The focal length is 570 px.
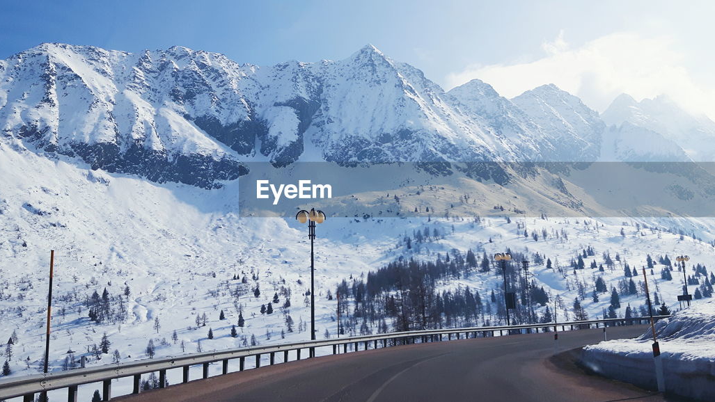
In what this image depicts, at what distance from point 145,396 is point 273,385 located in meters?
3.34

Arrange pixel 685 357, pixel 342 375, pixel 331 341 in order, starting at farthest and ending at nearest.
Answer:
pixel 331 341 > pixel 342 375 > pixel 685 357

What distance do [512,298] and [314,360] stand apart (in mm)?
24138

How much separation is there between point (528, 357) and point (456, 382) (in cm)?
1082

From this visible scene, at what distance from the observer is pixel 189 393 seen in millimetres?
14749

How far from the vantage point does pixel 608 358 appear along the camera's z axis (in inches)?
596

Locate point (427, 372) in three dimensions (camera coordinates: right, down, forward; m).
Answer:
(2.28, 5.56, 18.61)

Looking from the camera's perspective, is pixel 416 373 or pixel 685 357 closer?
pixel 685 357

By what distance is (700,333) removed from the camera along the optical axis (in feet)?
42.2

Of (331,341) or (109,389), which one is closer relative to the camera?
(109,389)

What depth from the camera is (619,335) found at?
3975 cm

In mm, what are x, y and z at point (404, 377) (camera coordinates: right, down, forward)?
(1387, 5224, 17014)

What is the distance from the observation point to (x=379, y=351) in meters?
34.8

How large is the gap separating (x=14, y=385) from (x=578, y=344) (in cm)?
3044

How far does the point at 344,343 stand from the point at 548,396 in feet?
74.8

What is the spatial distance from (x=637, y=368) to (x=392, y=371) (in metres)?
8.63

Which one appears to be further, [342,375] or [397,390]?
[342,375]

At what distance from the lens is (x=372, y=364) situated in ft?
76.3

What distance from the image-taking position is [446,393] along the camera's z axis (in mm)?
12703

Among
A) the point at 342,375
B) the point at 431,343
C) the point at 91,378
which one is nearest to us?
the point at 91,378

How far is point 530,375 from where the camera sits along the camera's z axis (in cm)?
1666

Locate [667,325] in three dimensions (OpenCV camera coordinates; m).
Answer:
(8.25, 3.34, 15.11)

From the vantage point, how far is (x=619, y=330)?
50575mm
